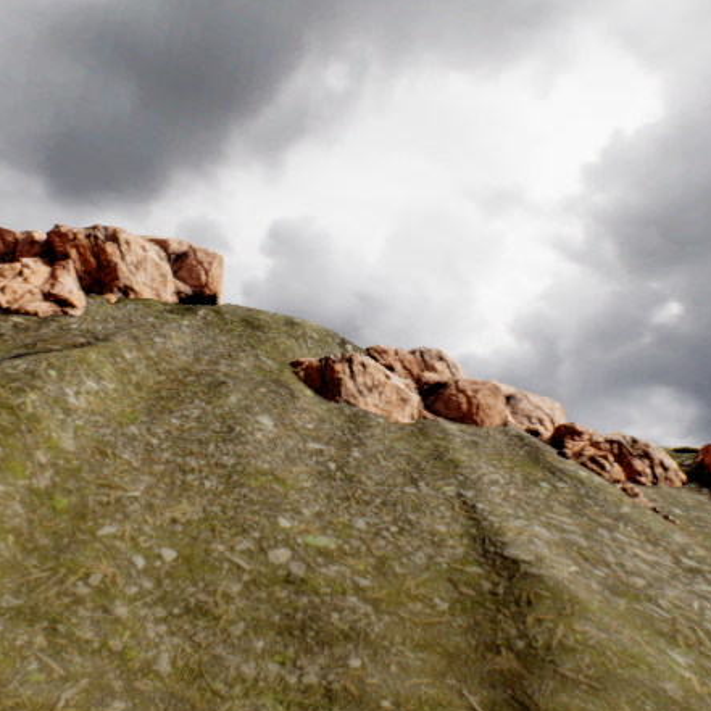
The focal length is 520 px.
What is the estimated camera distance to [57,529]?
25924 millimetres

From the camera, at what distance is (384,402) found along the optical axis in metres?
58.1

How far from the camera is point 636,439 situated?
5678cm

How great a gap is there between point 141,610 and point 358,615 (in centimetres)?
947

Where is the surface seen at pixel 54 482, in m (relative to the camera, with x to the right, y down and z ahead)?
(-16.69, 6.93, 28.56)

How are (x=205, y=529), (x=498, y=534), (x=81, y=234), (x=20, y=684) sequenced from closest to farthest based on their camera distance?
(x=20, y=684) < (x=205, y=529) < (x=498, y=534) < (x=81, y=234)

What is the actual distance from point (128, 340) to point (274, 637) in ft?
139

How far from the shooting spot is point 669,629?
26572 mm

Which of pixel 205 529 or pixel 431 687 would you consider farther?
pixel 205 529

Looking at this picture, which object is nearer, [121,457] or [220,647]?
[220,647]

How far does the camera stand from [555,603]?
2546cm

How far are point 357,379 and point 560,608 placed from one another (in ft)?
122

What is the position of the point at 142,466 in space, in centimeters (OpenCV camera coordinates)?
(-1399, 715, 3400)

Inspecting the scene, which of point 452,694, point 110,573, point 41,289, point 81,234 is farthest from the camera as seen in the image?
point 81,234

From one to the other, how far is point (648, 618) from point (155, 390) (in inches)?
1529

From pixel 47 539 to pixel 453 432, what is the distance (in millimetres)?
36725

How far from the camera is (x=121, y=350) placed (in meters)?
49.5

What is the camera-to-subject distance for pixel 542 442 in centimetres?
5339

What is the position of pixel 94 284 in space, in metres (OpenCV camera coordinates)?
(-36.44, -9.98, 69.56)

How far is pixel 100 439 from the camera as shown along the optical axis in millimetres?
34669

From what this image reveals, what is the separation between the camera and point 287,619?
933 inches

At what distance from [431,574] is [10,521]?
20931mm
